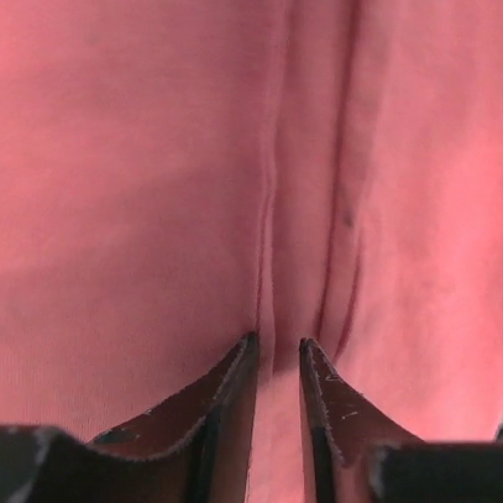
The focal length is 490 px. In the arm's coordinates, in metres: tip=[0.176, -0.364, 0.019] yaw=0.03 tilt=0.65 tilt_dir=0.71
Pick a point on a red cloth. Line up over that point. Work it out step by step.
Red cloth: at (151, 176)
Going straight down, the gripper lands at: (271, 341)
Error right in the picture ≈ -0.029 m
Error up in the picture ≈ 0.055 m
Picture right, in the arm's axes = (cos(yaw), sin(yaw)) = (cos(0.03), sin(0.03)) = (1.000, 0.030)
Picture up, in the arm's axes = (-sin(yaw), cos(yaw)) = (-0.030, 1.000)
Move = error right * picture right + error up * picture up = -0.029 * (1.000, 0.030) + 0.055 * (-0.030, 1.000) = (-0.031, 0.054) m
New position = tip + move = (0.176, -0.364) + (-0.031, 0.054) = (0.145, -0.310) m
Distance to move = sqrt((-0.031)^2 + 0.054^2) = 0.062 m
Lined up already (within 0.02 m)? 0.062 >= 0.02, so no
